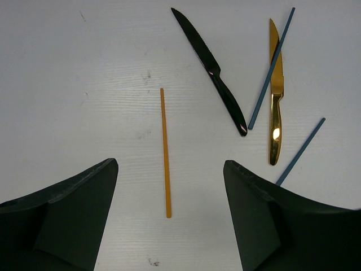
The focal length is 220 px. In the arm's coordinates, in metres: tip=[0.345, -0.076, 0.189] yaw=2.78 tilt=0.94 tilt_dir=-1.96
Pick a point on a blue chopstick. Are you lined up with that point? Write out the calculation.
Blue chopstick: pixel (272, 68)
Where the gripper would land, going straight down: (170, 157)
Gap right in the picture ~ 0.148 m
Gap up in the picture ~ 0.133 m
Picture right, in the arm's axes = (cos(yaw), sin(yaw)) = (cos(2.78), sin(2.78)) = (-0.935, 0.354)
Picture up, in the arm's axes = (-sin(yaw), cos(yaw)) = (-0.354, -0.935)
Move = gap right * picture right + gap up * picture up = 0.148 * (-0.935, 0.354) + 0.133 * (-0.354, -0.935) = (-0.185, -0.072) m
Goal = tip + move = (0.345, -0.076) + (-0.185, -0.072) = (0.160, -0.148) m
Distance to move = sqrt((-0.185)**2 + (-0.072)**2) = 0.199 m
Lined up (within 0.02 m)? 0.199 >= 0.02, so no
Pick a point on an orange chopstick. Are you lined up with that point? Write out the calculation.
Orange chopstick: pixel (164, 152)
Where the gripper would land, going straight down: (170, 157)
Gap right in the picture ~ -0.009 m
Gap up in the picture ~ 0.009 m
Picture right, in the arm's axes = (cos(yaw), sin(yaw)) = (cos(2.78), sin(2.78)) = (-0.935, 0.354)
Picture up, in the arm's axes = (-sin(yaw), cos(yaw)) = (-0.354, -0.935)
Move = gap right * picture right + gap up * picture up = -0.009 * (-0.935, 0.354) + 0.009 * (-0.354, -0.935) = (0.005, -0.012) m
Goal = tip + move = (0.345, -0.076) + (0.005, -0.012) = (0.350, -0.088) m
Distance to move = sqrt(0.005**2 + (-0.012)**2) = 0.013 m
Lined up (within 0.02 m)? 0.013 < 0.02, so yes
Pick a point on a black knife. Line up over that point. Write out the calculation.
Black knife: pixel (210, 69)
Where the gripper would land, going straight down: (170, 157)
Gap right in the picture ~ 0.056 m
Gap up in the picture ~ 0.129 m
Picture right, in the arm's axes = (cos(yaw), sin(yaw)) = (cos(2.78), sin(2.78)) = (-0.935, 0.354)
Picture up, in the arm's axes = (-sin(yaw), cos(yaw)) = (-0.354, -0.935)
Move = gap right * picture right + gap up * picture up = 0.056 * (-0.935, 0.354) + 0.129 * (-0.354, -0.935) = (-0.098, -0.101) m
Goal = tip + move = (0.345, -0.076) + (-0.098, -0.101) = (0.247, -0.177) m
Distance to move = sqrt((-0.098)**2 + (-0.101)**2) = 0.141 m
Lined up to begin with (within 0.02 m)? 0.141 >= 0.02, so no
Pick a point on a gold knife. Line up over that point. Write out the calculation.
Gold knife: pixel (274, 90)
Where the gripper would land, going straight down: (170, 157)
Gap right in the picture ~ 0.152 m
Gap up in the picture ~ 0.099 m
Picture right, in the arm's axes = (cos(yaw), sin(yaw)) = (cos(2.78), sin(2.78)) = (-0.935, 0.354)
Picture up, in the arm's axes = (-sin(yaw), cos(yaw)) = (-0.354, -0.935)
Move = gap right * picture right + gap up * picture up = 0.152 * (-0.935, 0.354) + 0.099 * (-0.354, -0.935) = (-0.177, -0.039) m
Goal = tip + move = (0.345, -0.076) + (-0.177, -0.039) = (0.168, -0.115) m
Distance to move = sqrt((-0.177)**2 + (-0.039)**2) = 0.181 m
Lined up to begin with (within 0.02 m)? 0.181 >= 0.02, so no
